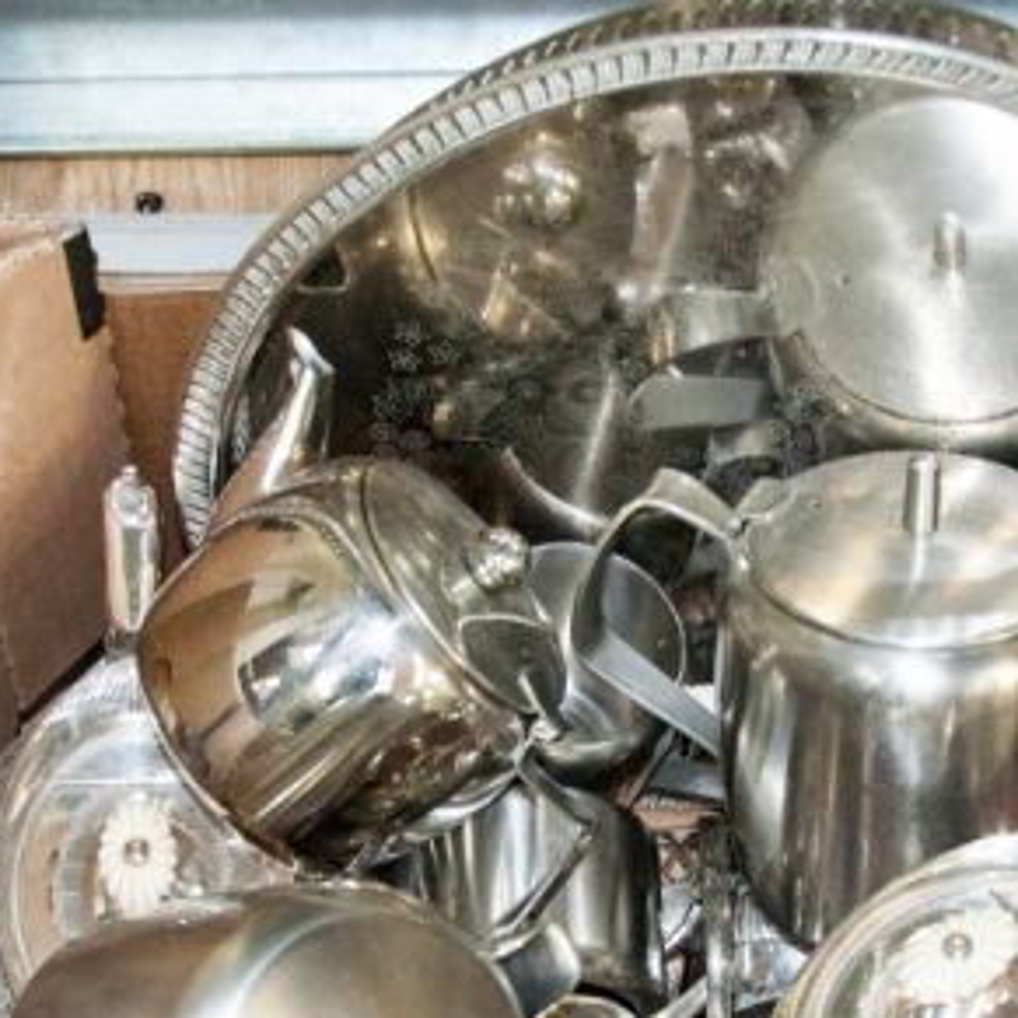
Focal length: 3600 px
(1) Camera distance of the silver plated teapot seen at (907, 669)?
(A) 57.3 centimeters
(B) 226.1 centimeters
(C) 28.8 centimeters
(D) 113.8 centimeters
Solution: D
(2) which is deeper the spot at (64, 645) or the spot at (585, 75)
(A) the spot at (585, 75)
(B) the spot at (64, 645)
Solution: B
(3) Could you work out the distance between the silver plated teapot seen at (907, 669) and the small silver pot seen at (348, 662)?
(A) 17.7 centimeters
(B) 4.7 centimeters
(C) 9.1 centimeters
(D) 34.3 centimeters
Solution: A
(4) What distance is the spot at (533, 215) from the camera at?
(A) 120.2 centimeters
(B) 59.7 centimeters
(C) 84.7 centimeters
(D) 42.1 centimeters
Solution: A
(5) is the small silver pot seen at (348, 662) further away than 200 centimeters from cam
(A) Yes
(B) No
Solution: B
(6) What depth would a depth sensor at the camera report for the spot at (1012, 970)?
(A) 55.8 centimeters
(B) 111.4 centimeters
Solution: B
